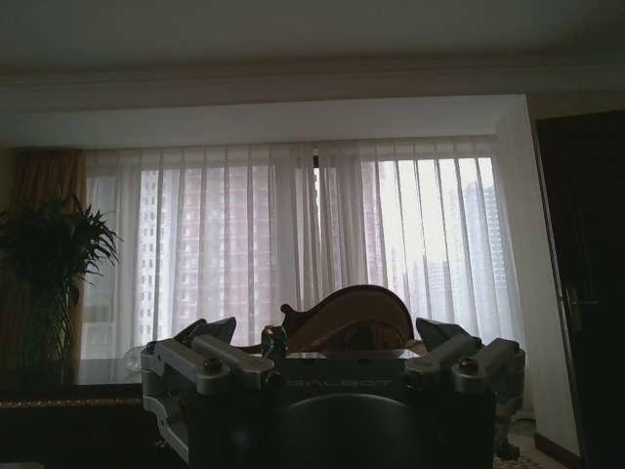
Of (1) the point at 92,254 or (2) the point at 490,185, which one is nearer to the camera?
(1) the point at 92,254

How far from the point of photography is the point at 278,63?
2.312 metres

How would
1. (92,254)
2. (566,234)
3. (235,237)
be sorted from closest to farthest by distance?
(566,234)
(92,254)
(235,237)

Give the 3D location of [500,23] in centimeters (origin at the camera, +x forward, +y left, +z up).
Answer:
(206.0, -104.1, 116.0)

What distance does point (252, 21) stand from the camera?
196.1 cm

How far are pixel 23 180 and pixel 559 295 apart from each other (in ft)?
12.435

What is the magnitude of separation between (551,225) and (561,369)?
31.60 inches

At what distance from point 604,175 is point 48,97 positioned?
328.2 cm

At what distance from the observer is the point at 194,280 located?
9.887 feet

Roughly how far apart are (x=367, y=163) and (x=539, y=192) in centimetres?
135.0

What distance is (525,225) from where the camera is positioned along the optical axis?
7.810 ft

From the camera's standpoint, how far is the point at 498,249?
3.046 meters

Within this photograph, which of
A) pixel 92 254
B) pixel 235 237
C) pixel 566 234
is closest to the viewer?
pixel 566 234

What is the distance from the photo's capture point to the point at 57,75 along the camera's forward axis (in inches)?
91.09

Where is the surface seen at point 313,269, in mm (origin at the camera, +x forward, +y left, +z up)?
(3032, -38, -255)

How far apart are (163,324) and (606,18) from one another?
11.263 ft

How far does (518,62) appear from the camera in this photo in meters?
2.307

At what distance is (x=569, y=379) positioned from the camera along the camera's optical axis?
2.013m

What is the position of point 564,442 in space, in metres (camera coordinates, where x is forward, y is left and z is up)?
(2.111, -1.424, -1.145)

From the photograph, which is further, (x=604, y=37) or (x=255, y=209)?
(x=255, y=209)

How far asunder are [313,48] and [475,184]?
1.763 m

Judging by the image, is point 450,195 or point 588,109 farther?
point 450,195

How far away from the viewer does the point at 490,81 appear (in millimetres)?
2314
